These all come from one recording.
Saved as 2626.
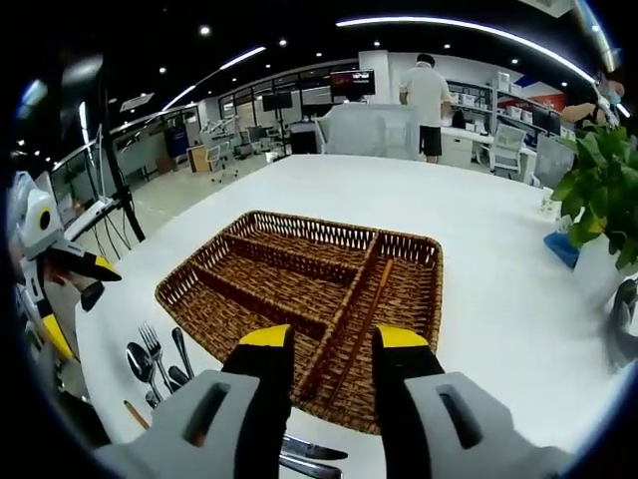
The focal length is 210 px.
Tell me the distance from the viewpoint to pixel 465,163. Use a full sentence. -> The camera is separated from pixel 465,163 by 6.5 feet.
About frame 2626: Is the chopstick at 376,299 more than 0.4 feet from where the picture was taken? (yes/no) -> Yes.
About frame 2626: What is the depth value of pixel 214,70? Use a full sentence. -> From the lens, pixel 214,70 is about 10.8 feet away.
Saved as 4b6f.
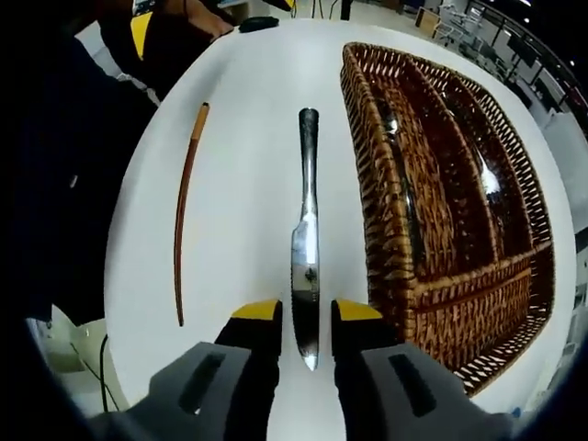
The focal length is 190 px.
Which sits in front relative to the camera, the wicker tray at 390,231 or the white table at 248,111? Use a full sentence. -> In the depth comparison of the wicker tray at 390,231 and the white table at 248,111, the closer one is the wicker tray.
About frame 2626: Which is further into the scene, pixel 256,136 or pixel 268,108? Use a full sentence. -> Depth comparison of pixel 256,136 and pixel 268,108: the farther is pixel 256,136.
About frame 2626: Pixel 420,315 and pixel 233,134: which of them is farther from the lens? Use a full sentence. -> For pixel 420,315 versus pixel 233,134, the deeper object is pixel 233,134.
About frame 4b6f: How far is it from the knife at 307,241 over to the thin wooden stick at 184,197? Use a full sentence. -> The thin wooden stick at 184,197 lies at a distance from the knife at 307,241 of about 0.4 feet.
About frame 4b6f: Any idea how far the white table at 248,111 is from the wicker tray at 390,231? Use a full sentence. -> The white table at 248,111 and the wicker tray at 390,231 are 0.6 feet apart.
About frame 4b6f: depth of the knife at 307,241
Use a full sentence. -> The knife at 307,241 lies at roughly 0.4 feet from the camera.
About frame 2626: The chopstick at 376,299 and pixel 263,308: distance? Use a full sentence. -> The direct distance between the chopstick at 376,299 and pixel 263,308 works out to 0.5 feet.
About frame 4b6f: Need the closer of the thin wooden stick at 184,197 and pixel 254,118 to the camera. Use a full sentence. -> For the thin wooden stick at 184,197 versus pixel 254,118, closer to the camera is the thin wooden stick at 184,197.
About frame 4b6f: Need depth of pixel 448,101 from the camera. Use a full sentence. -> The estimated depth of pixel 448,101 from the camera is 0.6 feet.
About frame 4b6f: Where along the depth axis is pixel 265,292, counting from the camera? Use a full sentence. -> Seen from the camera, pixel 265,292 lies at a depth of 0.4 feet.
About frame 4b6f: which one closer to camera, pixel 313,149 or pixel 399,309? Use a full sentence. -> Between pixel 313,149 and pixel 399,309, the lens is nearest to pixel 399,309.
